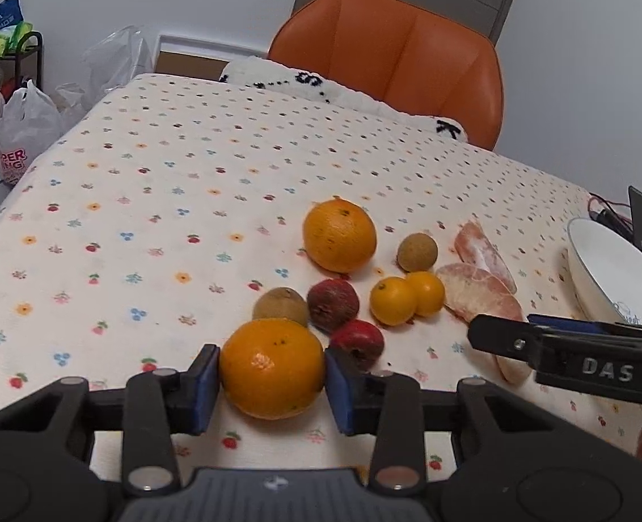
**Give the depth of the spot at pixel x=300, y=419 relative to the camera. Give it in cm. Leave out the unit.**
16.6

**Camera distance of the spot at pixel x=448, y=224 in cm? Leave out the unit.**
33.8

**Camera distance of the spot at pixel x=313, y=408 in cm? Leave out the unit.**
17.2

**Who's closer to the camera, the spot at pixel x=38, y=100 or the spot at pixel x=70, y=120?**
spot at pixel x=38, y=100

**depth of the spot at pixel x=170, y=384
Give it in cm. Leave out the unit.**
10.2

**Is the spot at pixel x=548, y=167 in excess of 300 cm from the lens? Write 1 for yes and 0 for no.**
0

